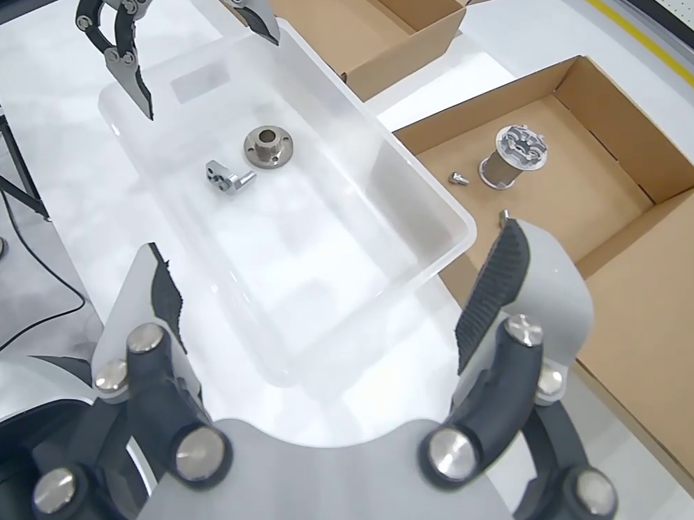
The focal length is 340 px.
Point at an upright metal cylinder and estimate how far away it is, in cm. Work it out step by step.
Location: (512, 158)
Edges: (496, 189), (532, 130)
Size in pixels = sqrt((532 - 496)^2 + (189 - 130)^2) = 69 px
Physical size: about 7.6 cm
Distance = focal length * physical size / size in pixels = 340 * 7.6 / 69 = 37.4 cm
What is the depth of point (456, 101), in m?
0.450
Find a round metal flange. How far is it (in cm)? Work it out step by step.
Location: (267, 145)
Edges: (243, 150), (293, 144)
Size in pixels = sqrt((293 - 243)^2 + (150 - 144)^2) = 50 px
Physical size: about 5.6 cm
Distance = focal length * physical size / size in pixels = 340 * 5.6 / 50 = 38.1 cm
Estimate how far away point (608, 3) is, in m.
1.692
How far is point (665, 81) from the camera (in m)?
1.488
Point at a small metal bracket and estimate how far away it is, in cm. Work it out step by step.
Location: (229, 177)
Edges: (206, 173), (246, 185)
Size in pixels = sqrt((246 - 206)^2 + (185 - 173)^2) = 42 px
Physical size: about 4.5 cm
Distance = focal length * physical size / size in pixels = 340 * 4.5 / 42 = 36.4 cm
